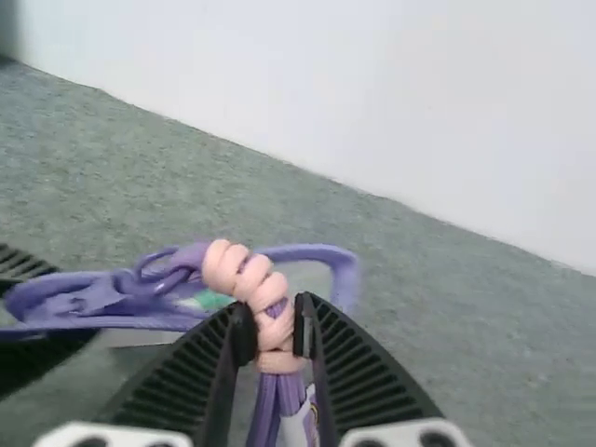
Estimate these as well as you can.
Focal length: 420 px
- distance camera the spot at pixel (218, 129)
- ~554 millimetres
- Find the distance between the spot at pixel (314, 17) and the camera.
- ~461 millimetres
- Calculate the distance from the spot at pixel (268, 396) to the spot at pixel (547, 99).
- ~478 millimetres
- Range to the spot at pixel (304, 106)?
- ~520 millimetres
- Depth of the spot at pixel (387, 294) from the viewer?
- ~417 millimetres
